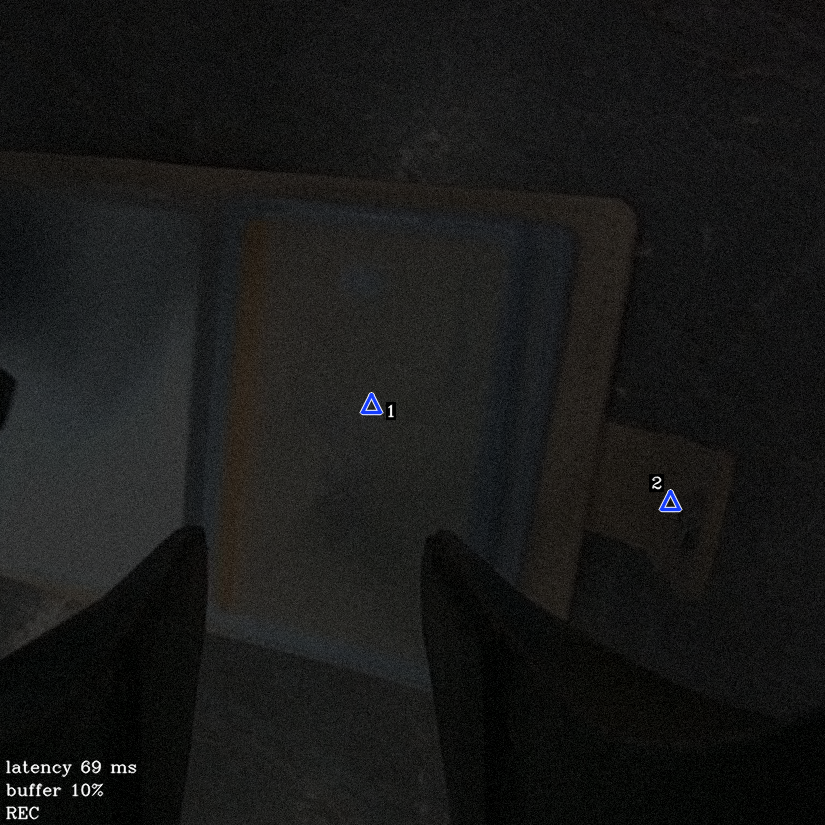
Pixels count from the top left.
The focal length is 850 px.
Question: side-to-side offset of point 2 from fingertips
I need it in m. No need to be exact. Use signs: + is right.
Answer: 0.07

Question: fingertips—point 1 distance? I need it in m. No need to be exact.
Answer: 0.03

